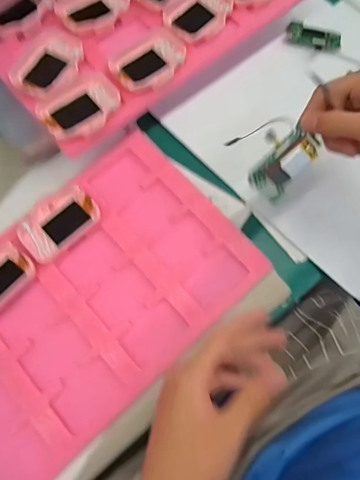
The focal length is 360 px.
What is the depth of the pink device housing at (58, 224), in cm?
40.1
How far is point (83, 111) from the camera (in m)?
0.385
